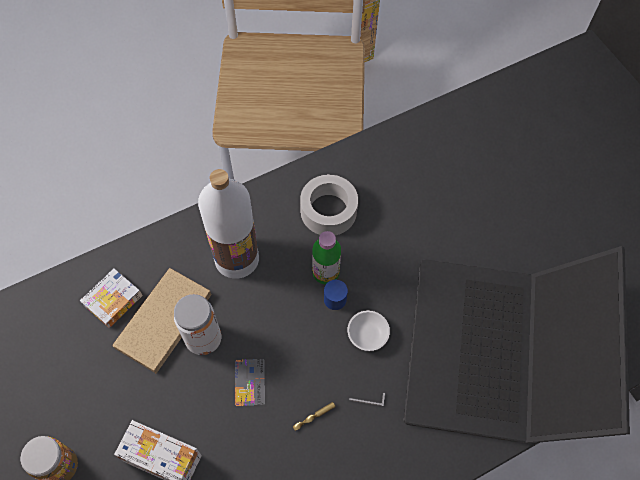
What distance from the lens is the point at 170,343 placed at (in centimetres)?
136.8

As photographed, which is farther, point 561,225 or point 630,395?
point 630,395

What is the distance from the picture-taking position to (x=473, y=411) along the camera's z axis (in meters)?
1.326

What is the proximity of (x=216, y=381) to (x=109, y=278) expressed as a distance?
0.948ft

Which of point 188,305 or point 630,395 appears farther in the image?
point 630,395

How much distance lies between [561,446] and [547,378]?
102.2 centimetres

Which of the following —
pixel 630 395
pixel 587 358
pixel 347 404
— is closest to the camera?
pixel 587 358

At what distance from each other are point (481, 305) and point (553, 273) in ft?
0.482

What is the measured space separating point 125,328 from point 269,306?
27.1cm

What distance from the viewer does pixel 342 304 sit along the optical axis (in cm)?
140.8

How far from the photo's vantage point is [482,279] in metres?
1.441

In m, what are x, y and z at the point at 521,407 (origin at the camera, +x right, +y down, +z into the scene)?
(0.362, 0.301, 1.331)

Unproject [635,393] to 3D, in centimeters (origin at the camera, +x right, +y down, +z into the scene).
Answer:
(96.2, 46.8, 226.2)

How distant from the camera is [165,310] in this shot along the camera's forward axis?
139.6 centimetres

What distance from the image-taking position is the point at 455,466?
129.7 centimetres

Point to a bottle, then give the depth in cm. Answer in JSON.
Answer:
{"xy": [326, 258], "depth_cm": 134.8}

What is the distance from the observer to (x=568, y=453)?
2.207 meters

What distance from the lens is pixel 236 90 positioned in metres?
2.217
